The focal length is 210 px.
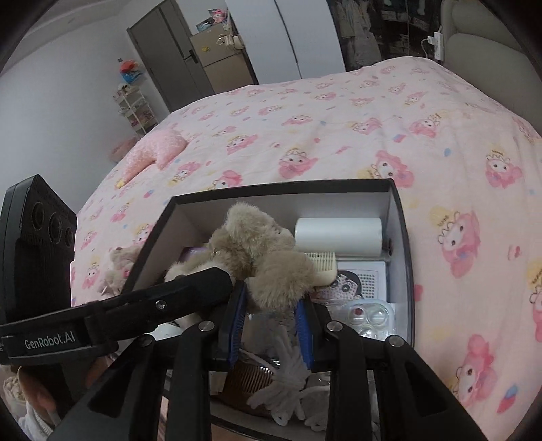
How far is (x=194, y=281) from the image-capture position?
10.0 centimetres

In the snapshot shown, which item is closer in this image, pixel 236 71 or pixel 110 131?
pixel 236 71

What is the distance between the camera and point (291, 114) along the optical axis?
563 millimetres

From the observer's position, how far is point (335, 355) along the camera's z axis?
64 mm

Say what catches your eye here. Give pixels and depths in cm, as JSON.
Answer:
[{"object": "pink bedspread", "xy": [339, 136], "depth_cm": 41.1}]

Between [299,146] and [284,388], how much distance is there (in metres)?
0.431

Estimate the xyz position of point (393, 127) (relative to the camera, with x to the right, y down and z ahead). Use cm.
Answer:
(26.8, -22.5, 34.9)

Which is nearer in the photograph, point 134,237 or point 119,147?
point 134,237

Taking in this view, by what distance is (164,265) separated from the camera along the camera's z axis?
0.276 meters

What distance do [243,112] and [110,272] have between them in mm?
697

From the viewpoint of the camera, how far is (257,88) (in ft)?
2.812

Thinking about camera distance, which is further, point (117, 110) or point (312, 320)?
point (117, 110)

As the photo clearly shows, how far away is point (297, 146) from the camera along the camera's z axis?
0.427 m

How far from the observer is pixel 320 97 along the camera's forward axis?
611 millimetres

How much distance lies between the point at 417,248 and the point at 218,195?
259 mm

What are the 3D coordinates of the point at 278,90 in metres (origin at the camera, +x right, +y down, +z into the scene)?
(0.048, -0.625, 0.770)

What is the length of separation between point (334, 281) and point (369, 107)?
534 millimetres

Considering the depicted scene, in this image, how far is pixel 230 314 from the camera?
0.084 m
